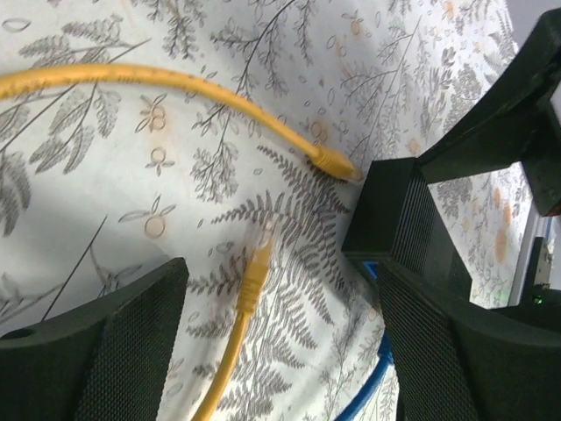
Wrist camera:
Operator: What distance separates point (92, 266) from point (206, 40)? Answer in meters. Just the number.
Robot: 0.103
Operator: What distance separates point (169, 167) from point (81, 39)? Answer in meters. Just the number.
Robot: 0.053
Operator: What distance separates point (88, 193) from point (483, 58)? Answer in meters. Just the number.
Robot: 0.408
